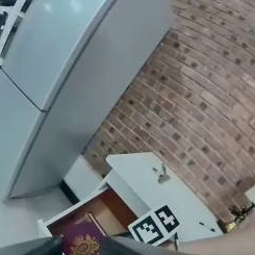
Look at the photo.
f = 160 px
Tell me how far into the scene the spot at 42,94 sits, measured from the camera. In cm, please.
57.3 centimeters

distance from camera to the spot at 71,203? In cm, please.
111.4 centimeters

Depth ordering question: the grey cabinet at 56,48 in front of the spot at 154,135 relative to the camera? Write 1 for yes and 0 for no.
1

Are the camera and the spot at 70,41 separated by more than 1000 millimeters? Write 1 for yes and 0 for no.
0

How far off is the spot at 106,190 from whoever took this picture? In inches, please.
21.8 inches

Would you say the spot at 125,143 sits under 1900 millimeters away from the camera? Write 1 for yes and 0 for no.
1

